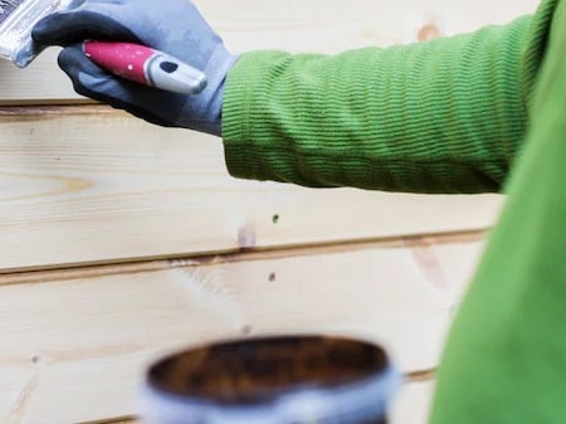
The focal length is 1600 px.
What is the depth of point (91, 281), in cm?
144.5
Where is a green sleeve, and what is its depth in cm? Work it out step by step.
Position in the image: (389, 111)
Edge pixels: (223, 136), (530, 91)
Size in the image = √((530 - 223)² + (136 - 91)²) = 310 px
True size ≈ 24.6 cm
Depth = focal length · true size / size in the image = 1600 · 24.6 / 310 = 127.0 cm
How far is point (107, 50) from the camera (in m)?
1.26
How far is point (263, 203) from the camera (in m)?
1.51
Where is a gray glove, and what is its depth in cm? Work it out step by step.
Position in the image: (149, 32)
Edge pixels: (45, 16), (221, 87)
Size in the image = √((221 - 45)² + (87 - 16)²) = 190 px
True size ≈ 15.3 cm
Depth = focal length · true size / size in the image = 1600 · 15.3 / 190 = 128.8 cm
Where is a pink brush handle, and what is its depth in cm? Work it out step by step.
Position in the image: (146, 66)
Edge pixels: (84, 47), (206, 84)
Size in the image = √((206 - 84)² + (84 - 47)²) = 127 px
True size ≈ 9.9 cm
Depth = focal length · true size / size in the image = 1600 · 9.9 / 127 = 124.7 cm
